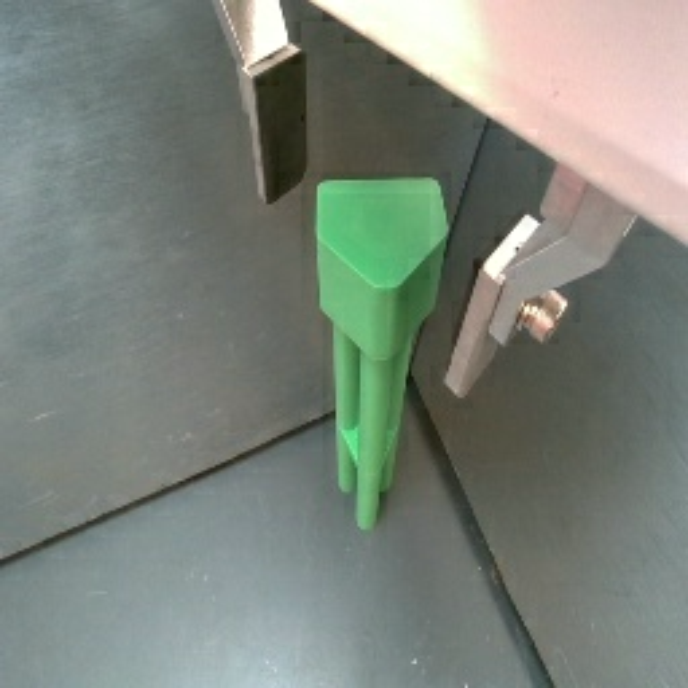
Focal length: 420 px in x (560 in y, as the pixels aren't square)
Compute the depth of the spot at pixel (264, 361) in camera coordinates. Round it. About 25 cm
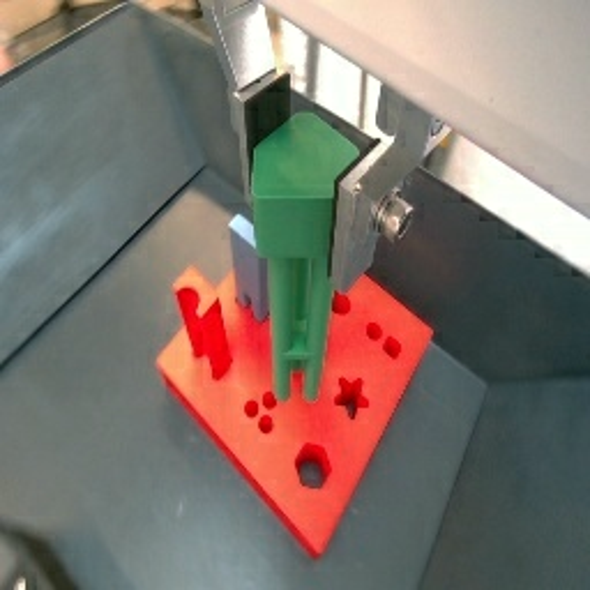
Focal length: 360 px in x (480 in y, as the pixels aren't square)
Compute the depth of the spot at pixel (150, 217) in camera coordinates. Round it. About 55 cm
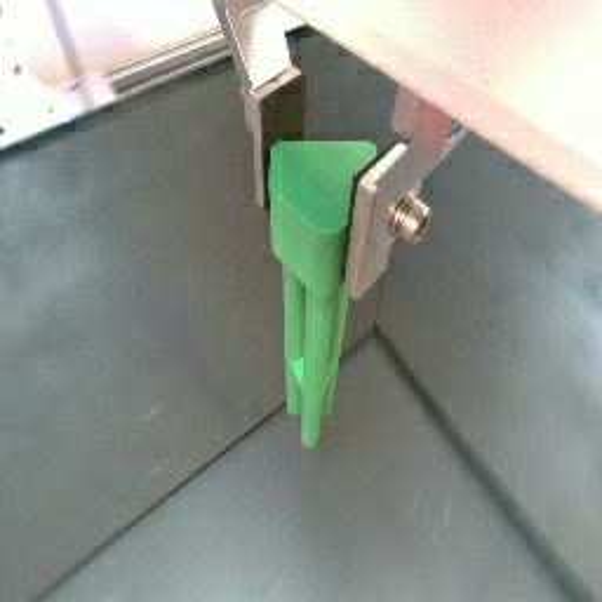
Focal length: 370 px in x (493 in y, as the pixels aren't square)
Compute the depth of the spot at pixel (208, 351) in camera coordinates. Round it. About 29 cm
